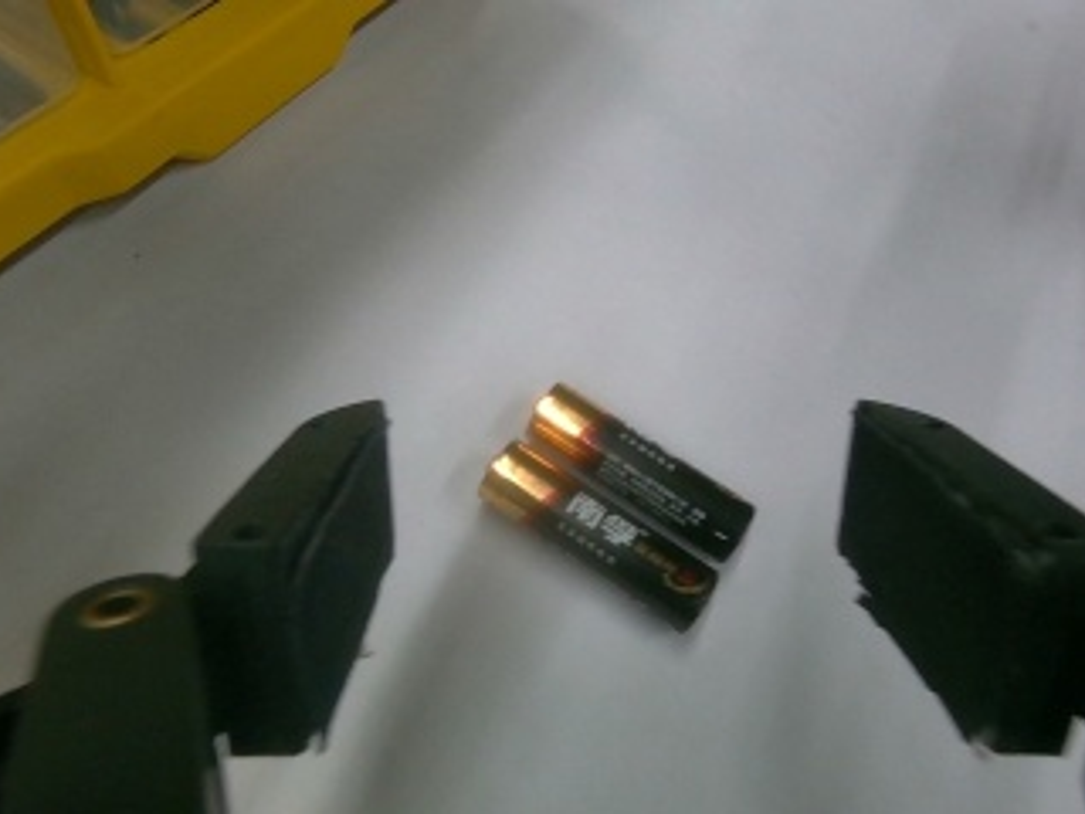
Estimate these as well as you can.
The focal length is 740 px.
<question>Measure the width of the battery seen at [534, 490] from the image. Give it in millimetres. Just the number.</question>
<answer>12</answer>
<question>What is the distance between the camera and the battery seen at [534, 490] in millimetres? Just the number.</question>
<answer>145</answer>
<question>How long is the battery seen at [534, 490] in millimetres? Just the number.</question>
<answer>48</answer>
